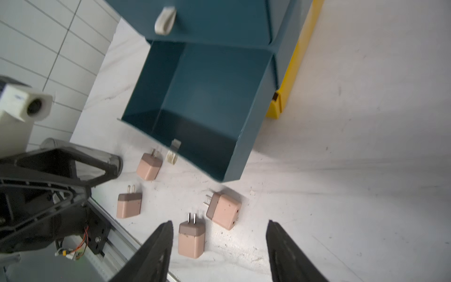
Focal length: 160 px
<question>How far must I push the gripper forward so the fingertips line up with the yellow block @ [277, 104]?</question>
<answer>About 0.172 m.</answer>
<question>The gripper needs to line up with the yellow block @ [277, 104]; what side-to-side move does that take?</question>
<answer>0.085 m to the right.</answer>
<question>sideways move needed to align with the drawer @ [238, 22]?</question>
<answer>0.012 m to the right.</answer>
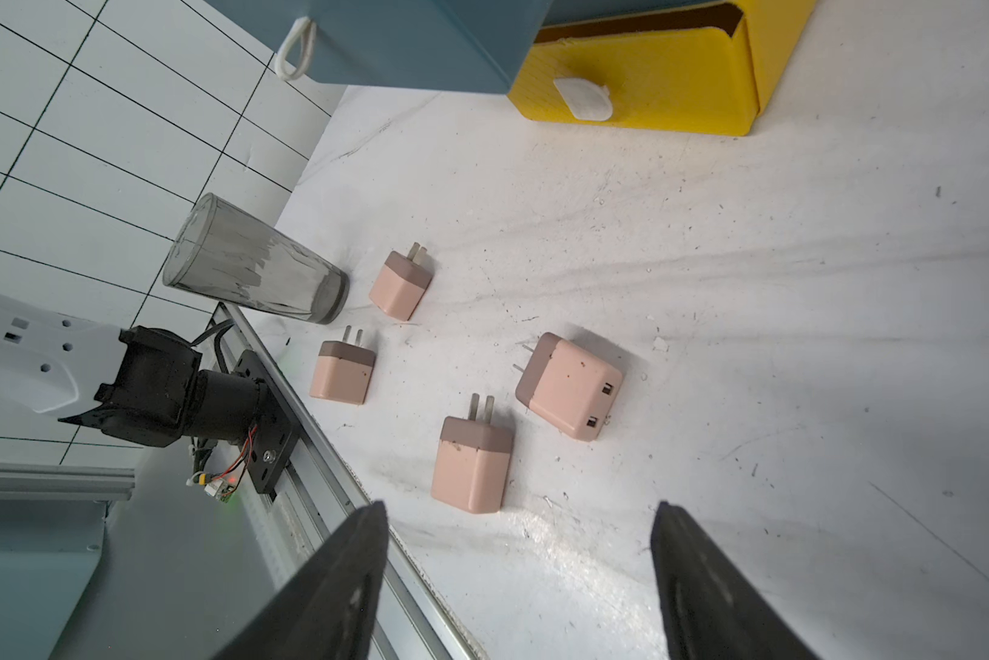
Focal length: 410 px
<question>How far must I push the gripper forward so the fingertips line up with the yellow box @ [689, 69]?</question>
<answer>About 0.167 m.</answer>
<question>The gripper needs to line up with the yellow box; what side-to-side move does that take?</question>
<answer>0.083 m to the right.</answer>
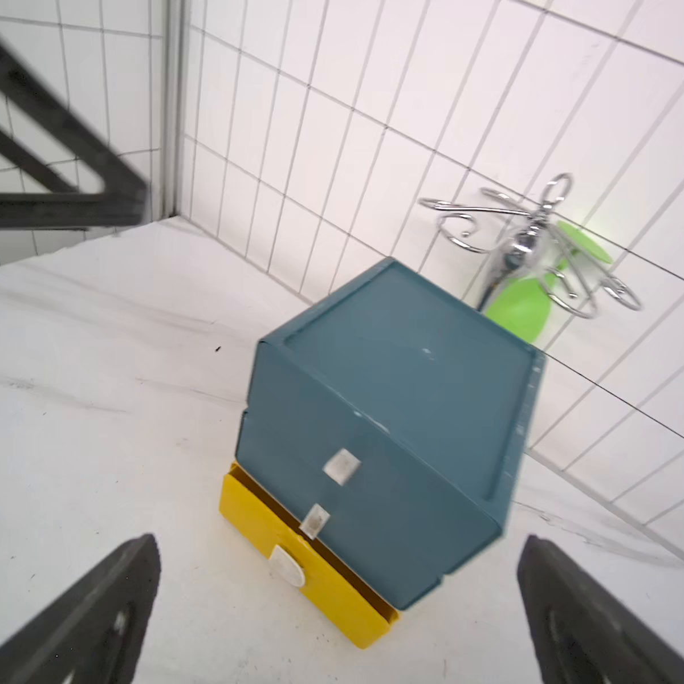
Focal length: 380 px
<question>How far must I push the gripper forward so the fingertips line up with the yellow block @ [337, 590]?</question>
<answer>About 0.143 m.</answer>
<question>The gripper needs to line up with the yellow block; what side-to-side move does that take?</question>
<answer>0.004 m to the left.</answer>
